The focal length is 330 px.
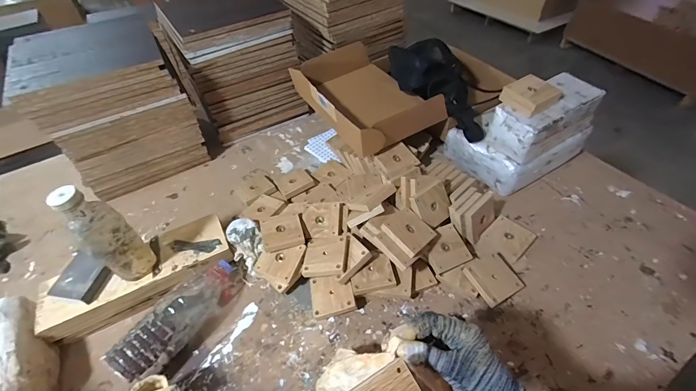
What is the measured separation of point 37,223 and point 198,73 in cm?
53.1

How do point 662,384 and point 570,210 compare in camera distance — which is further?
point 570,210

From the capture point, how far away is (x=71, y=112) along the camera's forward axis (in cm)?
68.1

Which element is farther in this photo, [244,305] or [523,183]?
[523,183]

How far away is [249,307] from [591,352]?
0.613m

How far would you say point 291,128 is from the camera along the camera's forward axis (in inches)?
40.71

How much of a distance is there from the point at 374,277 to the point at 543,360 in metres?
0.310

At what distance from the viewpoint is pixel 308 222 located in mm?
719

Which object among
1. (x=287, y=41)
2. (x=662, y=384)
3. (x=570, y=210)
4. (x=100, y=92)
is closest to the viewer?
(x=662, y=384)

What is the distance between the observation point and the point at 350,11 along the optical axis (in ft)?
3.213

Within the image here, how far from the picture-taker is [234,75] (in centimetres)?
88.0

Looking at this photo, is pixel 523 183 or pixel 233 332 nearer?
pixel 233 332

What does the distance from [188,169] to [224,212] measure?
0.217 m

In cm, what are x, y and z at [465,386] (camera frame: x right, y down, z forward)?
(11.9, 19.3, 33.9)

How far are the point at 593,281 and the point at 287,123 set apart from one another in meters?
0.870

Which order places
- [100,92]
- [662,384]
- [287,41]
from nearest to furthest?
[662,384], [100,92], [287,41]

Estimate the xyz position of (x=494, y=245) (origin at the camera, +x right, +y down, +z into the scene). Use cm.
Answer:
(31.3, 10.6, 71.0)

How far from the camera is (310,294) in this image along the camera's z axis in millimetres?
663

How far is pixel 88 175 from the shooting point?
78.3 cm

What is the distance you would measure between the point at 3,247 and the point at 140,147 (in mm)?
362

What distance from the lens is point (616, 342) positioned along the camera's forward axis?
578 mm

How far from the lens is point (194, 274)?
65.3 cm

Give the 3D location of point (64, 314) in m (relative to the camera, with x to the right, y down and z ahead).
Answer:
(-0.495, 0.208, 0.580)
